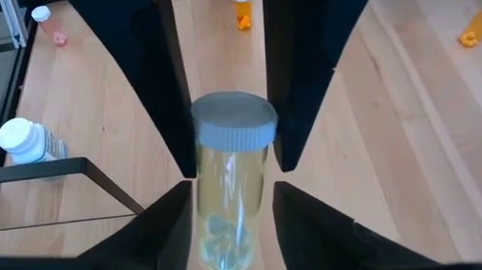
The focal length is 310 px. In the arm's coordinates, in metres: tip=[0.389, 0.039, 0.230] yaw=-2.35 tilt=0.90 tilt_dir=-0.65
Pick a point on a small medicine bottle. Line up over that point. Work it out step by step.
Small medicine bottle: pixel (233, 115)
Going straight down, the gripper lands at: (232, 196)
Gap right in the picture ≈ 0.003 m
Gap up in the picture ≈ 0.013 m
Picture right, in the arm's axes = (cos(yaw), sin(yaw)) = (cos(-2.35), sin(-2.35)) = (-0.703, -0.711)
Picture up, in the arm's axes = (-sin(yaw), cos(yaw)) = (0.711, -0.703)
Move = gap right * picture right + gap up * picture up = 0.003 * (-0.703, -0.711) + 0.013 * (0.711, -0.703) = (0.007, -0.011) m
Target = tip + move = (0.389, 0.039) + (0.007, -0.011) = (0.396, 0.028) m
Distance to move = sqrt(0.007^2 + (-0.011)^2) = 0.013 m
Already lined up (within 0.02 m)? 0.013 < 0.02, so yes
